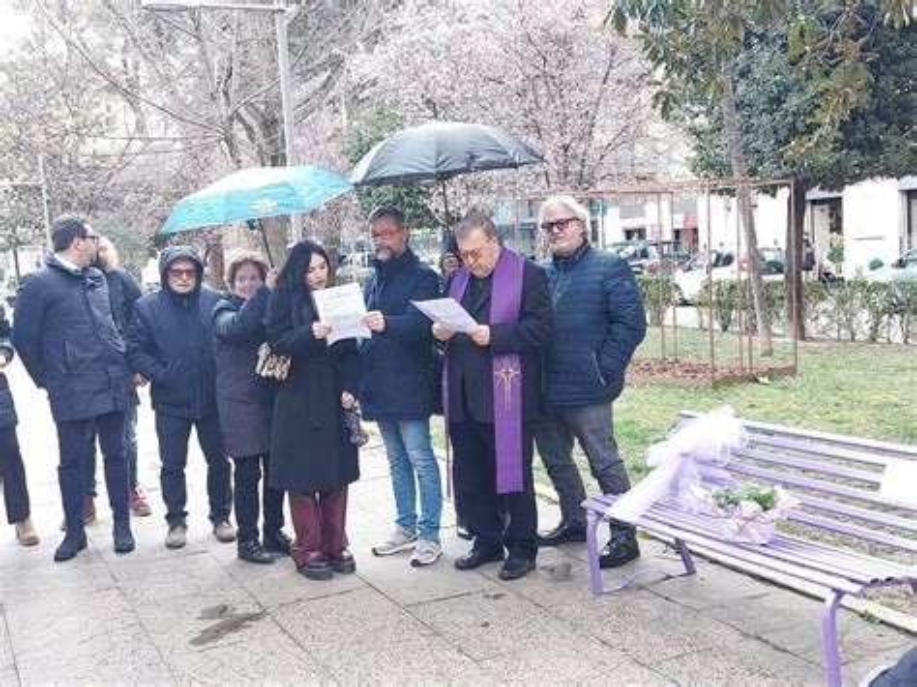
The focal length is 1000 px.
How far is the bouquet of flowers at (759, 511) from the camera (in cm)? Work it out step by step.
Opposite edges: (712, 502), (797, 502)
True size ≈ 31.9 cm
Size in pixels = 797 - 712 = 85 px
Distance = focal length · true size / size in pixels = 1000 · 31.9 / 85 = 375.3 cm
